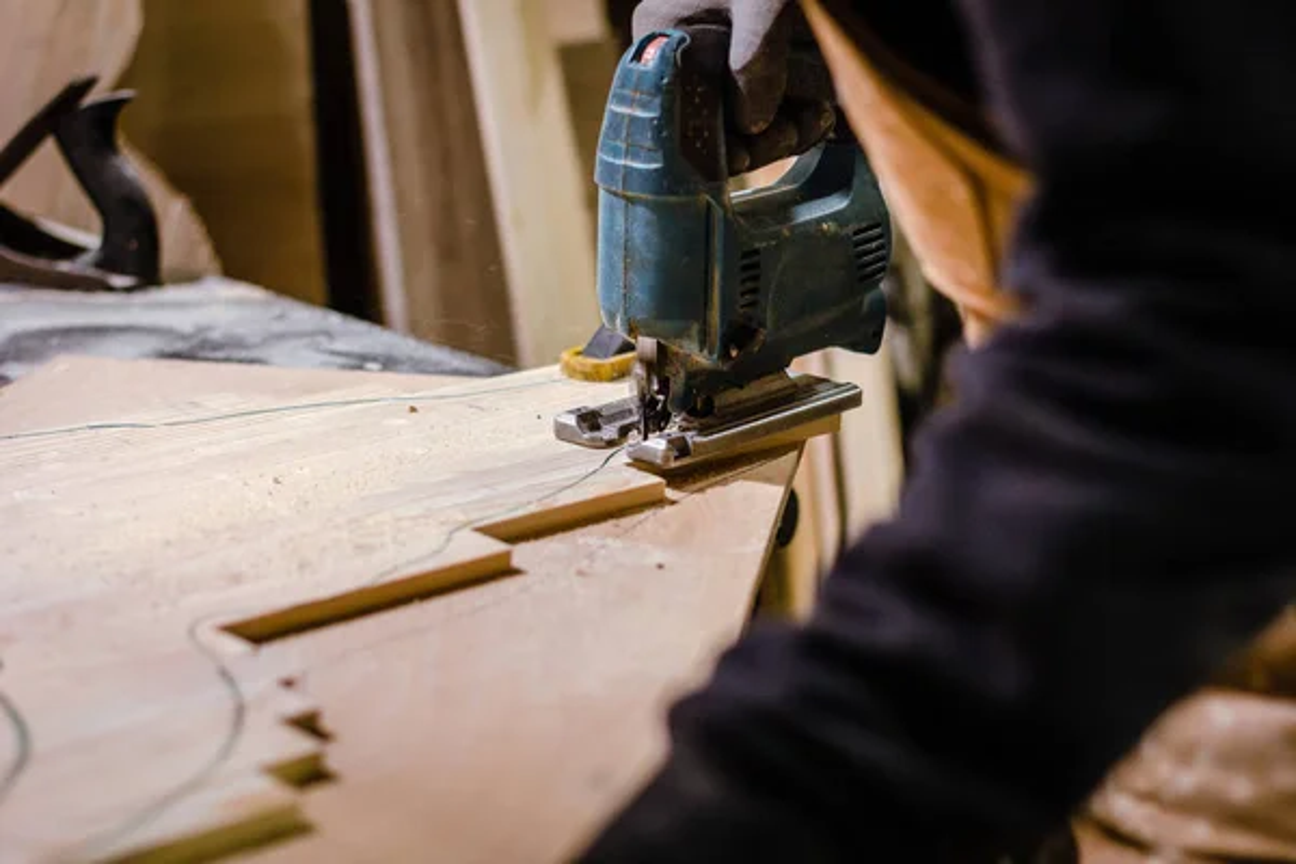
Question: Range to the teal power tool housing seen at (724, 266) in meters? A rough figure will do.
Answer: 0.96 m

